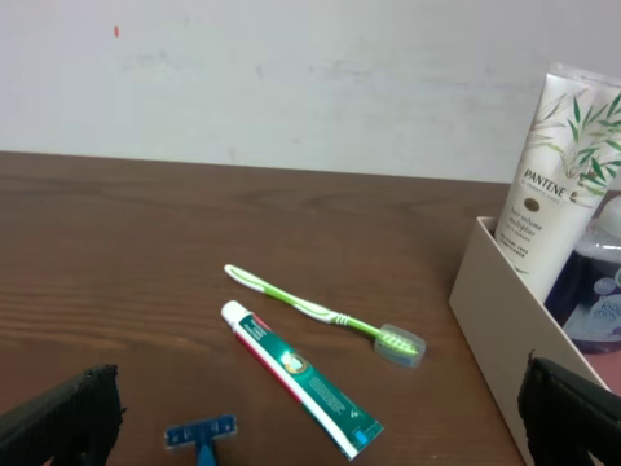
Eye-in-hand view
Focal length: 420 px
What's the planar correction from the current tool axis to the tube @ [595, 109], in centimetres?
right 16.9 cm / up 3.0 cm

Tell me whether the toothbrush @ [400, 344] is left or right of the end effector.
right

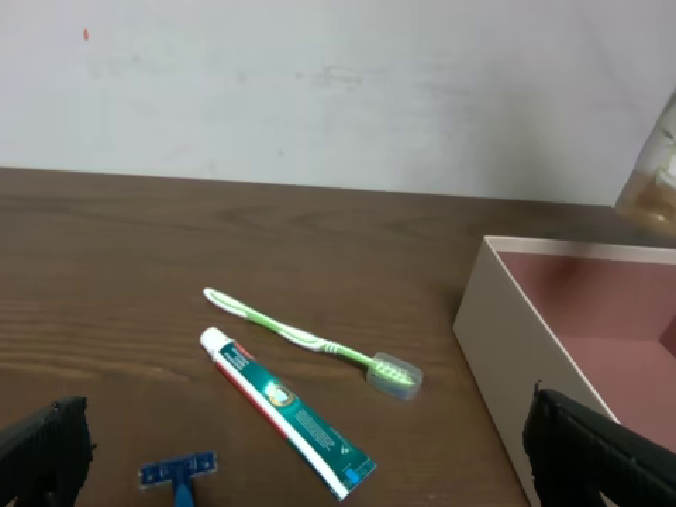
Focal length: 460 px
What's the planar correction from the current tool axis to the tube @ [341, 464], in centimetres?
right 2.6 cm / down 15.4 cm

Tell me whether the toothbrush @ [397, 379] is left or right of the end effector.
right

